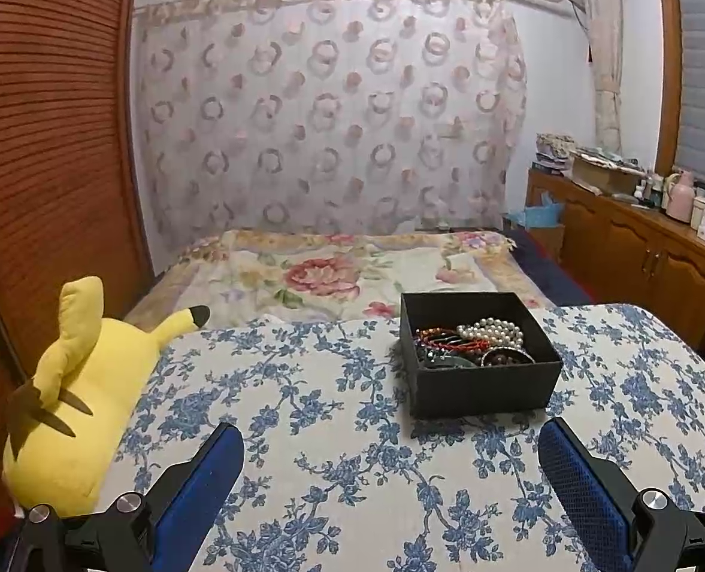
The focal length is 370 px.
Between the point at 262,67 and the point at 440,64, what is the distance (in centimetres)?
100.7

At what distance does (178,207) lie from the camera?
2062 millimetres

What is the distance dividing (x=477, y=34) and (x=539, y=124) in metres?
0.713

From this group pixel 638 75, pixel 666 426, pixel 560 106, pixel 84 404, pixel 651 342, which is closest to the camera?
pixel 666 426

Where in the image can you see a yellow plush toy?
[74,392]

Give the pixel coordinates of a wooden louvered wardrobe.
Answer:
(33, 152)

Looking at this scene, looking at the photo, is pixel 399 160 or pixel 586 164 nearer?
pixel 586 164

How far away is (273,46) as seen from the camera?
5.661 feet

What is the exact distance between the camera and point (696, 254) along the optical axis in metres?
0.932

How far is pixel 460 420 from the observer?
0.291 metres

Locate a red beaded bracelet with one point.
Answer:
(441, 338)

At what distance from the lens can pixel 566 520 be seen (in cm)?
19.0

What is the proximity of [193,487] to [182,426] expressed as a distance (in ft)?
0.851

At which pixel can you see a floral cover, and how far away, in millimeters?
(345, 271), 1247 millimeters

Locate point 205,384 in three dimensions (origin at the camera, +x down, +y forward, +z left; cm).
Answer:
(9.6, 34.5, 15.1)

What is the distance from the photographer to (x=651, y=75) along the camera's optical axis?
1288mm

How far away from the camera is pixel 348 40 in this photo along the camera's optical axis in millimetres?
1751

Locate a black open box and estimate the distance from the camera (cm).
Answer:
(483, 385), 27.5 cm

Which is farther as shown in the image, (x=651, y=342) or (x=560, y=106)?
(x=560, y=106)

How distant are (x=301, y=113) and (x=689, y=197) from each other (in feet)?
6.684

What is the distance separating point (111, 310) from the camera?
37.87 inches

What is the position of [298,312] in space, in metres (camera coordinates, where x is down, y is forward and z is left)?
(0.070, 0.999, 0.148)

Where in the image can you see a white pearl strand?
(494,330)
